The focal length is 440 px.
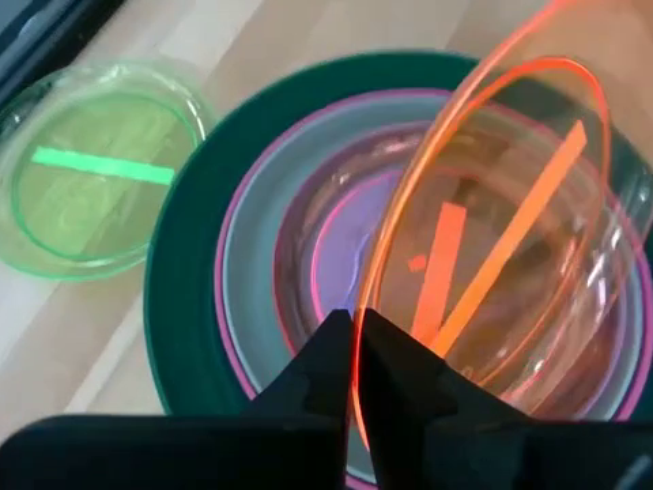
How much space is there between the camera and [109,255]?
0.258 m

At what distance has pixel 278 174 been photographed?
22.9 cm

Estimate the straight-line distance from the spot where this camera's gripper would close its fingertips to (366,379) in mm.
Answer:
23

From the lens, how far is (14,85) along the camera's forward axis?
0.995 feet

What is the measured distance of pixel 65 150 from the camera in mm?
288

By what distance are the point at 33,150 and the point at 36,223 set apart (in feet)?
0.188

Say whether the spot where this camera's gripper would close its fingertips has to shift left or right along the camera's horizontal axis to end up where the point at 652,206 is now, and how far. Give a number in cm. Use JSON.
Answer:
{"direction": "right", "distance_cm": 15.4}

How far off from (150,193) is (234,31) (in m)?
0.142

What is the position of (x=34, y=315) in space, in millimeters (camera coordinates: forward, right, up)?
(245, -168, -40)

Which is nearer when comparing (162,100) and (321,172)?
(321,172)

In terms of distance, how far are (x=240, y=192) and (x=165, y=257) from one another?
0.162 feet

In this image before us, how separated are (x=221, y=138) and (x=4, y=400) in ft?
0.599

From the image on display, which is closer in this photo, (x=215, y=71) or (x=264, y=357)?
(x=264, y=357)

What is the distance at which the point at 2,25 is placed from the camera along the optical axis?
332 mm

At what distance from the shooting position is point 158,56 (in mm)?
317

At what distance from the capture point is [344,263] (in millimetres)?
223

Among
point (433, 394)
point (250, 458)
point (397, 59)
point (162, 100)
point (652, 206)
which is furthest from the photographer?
point (162, 100)

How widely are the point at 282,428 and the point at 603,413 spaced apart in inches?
8.12

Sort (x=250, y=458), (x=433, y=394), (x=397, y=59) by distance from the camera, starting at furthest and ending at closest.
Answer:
(x=397, y=59) → (x=433, y=394) → (x=250, y=458)

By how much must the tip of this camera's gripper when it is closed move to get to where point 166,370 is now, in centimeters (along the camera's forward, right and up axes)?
(8.0, -7.6, -3.5)

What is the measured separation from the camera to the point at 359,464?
0.168 meters

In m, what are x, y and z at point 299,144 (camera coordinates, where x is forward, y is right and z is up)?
(0.233, -0.014, 0.053)

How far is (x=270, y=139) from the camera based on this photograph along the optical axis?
23.7cm

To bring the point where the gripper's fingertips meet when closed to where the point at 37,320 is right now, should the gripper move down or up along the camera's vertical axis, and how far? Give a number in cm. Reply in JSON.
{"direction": "down", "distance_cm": 2.3}

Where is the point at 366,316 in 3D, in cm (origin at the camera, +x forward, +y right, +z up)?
(9.8, 0.9, -1.6)

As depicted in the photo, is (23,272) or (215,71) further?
(215,71)

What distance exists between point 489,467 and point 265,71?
307 millimetres
